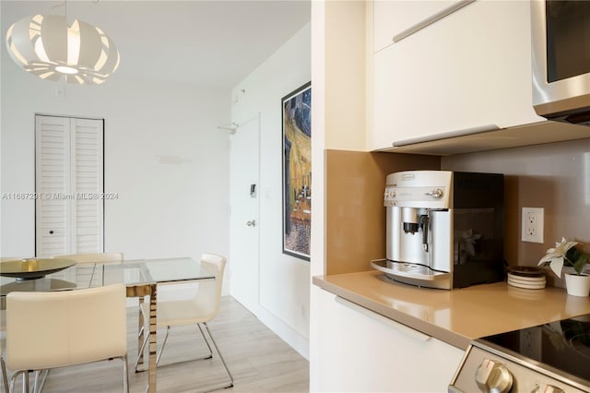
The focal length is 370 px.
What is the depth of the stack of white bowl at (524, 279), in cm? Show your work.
Endpoints: (506, 277), (546, 278)
Actual size ≈ 14.3 cm
Size in the image = sqrt((546 - 506)^2 + (278 - 277)^2) = 40 px
Depth = focal length * actual size / size in the image = 370 * 14.3 / 40 = 132.3 cm
